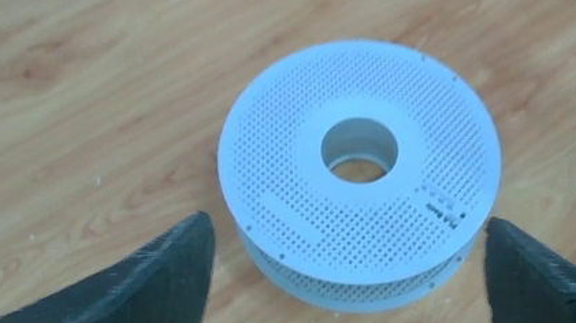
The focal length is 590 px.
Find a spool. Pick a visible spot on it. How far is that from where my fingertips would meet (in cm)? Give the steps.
Where the fingertips would meet: at (347, 229), depth: about 14.9 cm
Spool: at (360, 244), depth: about 38.5 cm
Ahead = object depth - fingertip depth = 38.5 - 14.9 = 23.6 cm
Right of the fingertips: about 0.6 cm
Down from the fingertips: about 3.7 cm
Total distance = sqrt(ahead^2 + right^2 + down^2) = sqrt(23.6^2 + 0.6^2 + 3.7^2) = 23.9 cm
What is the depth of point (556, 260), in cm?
11.3
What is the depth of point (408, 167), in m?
0.414
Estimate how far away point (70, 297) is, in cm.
9.3
